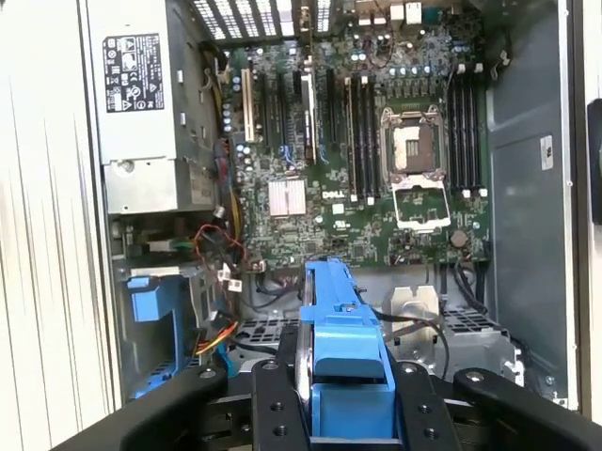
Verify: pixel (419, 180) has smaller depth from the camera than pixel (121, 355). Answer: no
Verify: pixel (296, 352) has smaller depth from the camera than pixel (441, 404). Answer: no
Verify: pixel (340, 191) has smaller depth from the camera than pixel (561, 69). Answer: no
